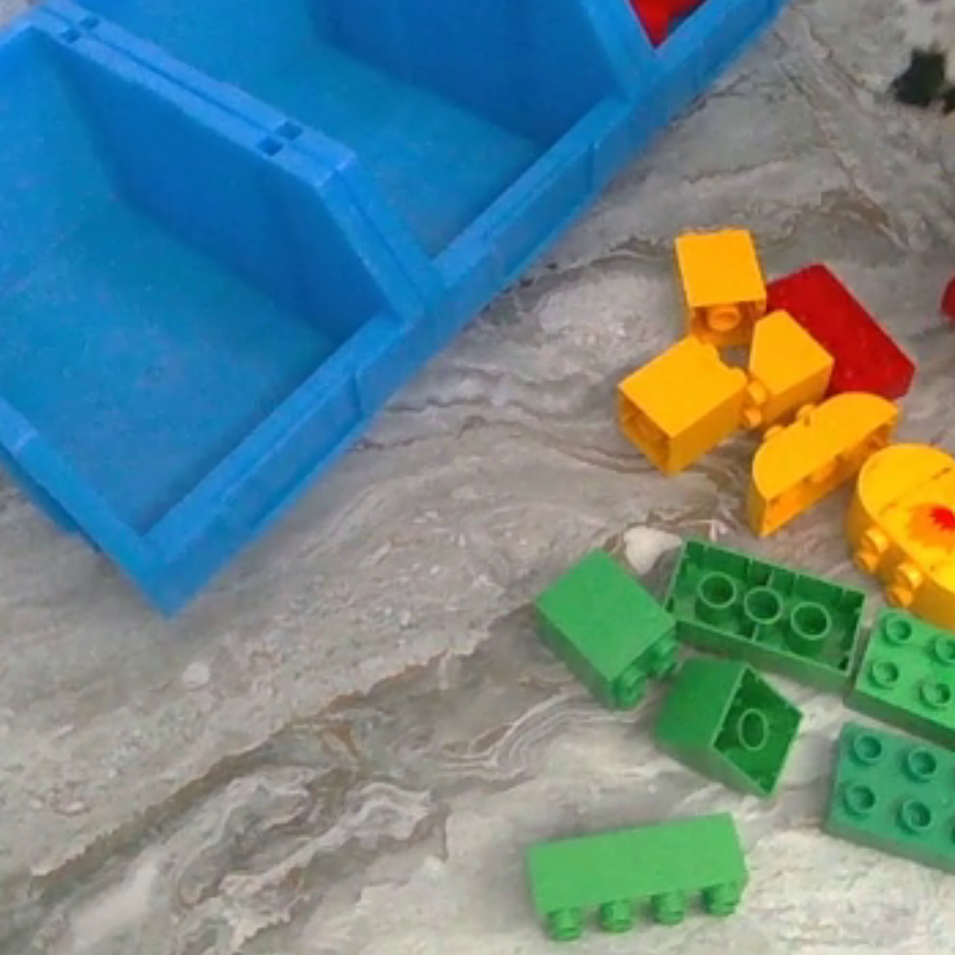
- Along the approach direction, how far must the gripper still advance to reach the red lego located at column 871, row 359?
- approximately 31.1 cm
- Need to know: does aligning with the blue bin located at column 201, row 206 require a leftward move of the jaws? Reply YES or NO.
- YES
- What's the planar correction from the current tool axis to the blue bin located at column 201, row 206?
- left 10.6 cm, down 8.3 cm
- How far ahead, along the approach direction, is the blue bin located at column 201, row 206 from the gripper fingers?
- approximately 40.4 cm
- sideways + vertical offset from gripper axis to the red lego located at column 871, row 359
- right 17.3 cm, down 11.5 cm
